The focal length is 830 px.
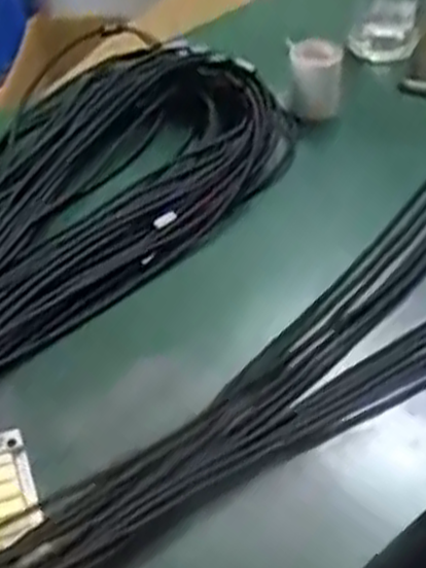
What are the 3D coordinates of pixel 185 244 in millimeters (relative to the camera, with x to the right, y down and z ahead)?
(-19, -27, 603)

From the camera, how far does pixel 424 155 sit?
0.80m

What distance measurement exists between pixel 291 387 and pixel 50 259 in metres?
0.20

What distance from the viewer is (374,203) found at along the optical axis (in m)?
0.79

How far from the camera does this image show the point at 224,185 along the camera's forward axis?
0.65m

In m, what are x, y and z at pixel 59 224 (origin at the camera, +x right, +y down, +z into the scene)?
(-0.113, -0.041, 0.632)

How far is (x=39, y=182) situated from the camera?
65.7 cm

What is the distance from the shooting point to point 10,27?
242.6cm

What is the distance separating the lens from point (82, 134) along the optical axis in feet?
2.26

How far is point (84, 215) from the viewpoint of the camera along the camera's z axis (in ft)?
2.10

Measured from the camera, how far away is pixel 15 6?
7.842 feet

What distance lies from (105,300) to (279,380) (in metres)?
0.14

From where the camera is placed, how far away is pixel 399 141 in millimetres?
800

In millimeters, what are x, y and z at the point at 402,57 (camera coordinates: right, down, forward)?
(179, -209, 808)
